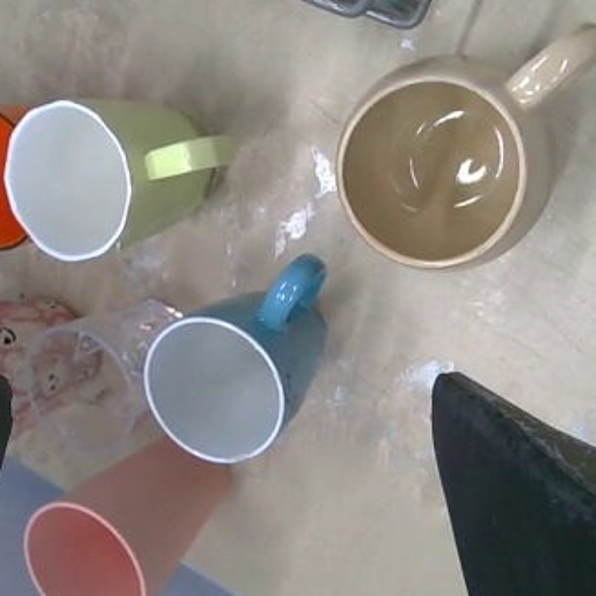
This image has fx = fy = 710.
In normalised coordinates running from -1 at the left edge to +1 at the right edge, is the beige mug's horizontal coordinate negative or positive?
Answer: Positive.
For a person standing where the camera is and facing the same way, which hand, right or left, is farther from the beige mug?
Answer: Left.
